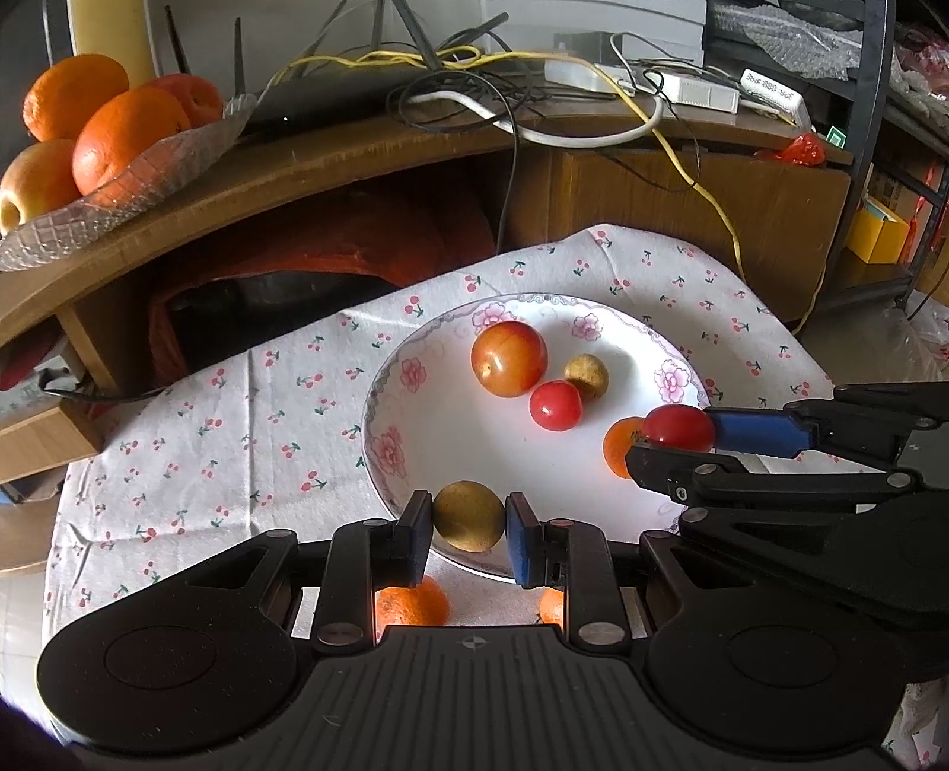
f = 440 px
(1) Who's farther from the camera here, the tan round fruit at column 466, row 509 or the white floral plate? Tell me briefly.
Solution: Probably the white floral plate.
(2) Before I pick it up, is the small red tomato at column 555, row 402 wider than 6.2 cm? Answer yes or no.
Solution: No
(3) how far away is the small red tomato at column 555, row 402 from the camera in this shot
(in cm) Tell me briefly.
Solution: Close to 23.0 cm.
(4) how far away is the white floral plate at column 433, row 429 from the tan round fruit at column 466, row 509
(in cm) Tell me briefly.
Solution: Around 10.4 cm.
